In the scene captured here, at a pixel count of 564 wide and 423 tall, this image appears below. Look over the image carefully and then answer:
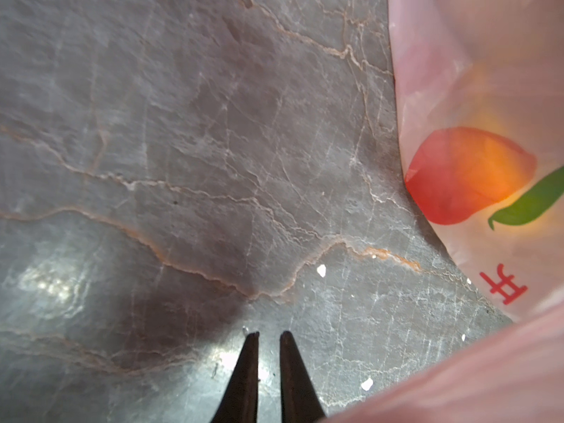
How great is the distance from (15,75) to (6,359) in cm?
8.6

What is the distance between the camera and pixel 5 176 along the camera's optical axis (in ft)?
0.23

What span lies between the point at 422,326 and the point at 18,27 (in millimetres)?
244

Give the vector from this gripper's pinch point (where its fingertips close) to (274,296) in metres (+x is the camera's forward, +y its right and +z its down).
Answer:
(0.023, 0.002, -0.011)

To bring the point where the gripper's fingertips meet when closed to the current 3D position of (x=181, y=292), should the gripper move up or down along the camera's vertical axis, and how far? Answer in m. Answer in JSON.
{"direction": "up", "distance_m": 0.019}

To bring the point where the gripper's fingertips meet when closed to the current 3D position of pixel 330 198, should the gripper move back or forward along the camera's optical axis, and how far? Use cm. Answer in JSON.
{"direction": "forward", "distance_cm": 3.5}

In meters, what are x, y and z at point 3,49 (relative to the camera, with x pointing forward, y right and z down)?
(0.068, -0.086, -0.047)

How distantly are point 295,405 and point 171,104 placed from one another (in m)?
0.10

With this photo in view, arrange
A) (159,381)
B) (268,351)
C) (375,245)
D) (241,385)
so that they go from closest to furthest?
(241,385) → (159,381) → (268,351) → (375,245)

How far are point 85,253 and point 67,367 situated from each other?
3.8 cm

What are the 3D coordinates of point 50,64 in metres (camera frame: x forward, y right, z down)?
(0.074, -0.076, -0.045)

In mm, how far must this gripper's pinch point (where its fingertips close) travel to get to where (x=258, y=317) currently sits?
21

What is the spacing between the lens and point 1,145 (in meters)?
0.07

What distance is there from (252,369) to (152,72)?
104 mm

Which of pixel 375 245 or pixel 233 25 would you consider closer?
pixel 233 25

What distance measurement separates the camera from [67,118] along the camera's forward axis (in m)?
0.08

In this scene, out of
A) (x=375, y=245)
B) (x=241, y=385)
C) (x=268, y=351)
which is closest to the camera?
(x=241, y=385)

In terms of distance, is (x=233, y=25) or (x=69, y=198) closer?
(x=69, y=198)

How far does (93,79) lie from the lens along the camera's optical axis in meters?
0.08

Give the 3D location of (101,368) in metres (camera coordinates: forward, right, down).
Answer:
(0.086, -0.068, 0.055)

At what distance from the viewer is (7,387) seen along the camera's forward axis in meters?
0.07

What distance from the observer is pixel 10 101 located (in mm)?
70

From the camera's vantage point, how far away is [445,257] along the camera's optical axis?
179 mm

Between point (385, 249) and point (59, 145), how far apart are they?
162mm

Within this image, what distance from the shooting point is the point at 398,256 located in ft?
0.51

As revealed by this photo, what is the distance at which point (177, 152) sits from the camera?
93 mm

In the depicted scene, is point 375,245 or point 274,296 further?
point 375,245
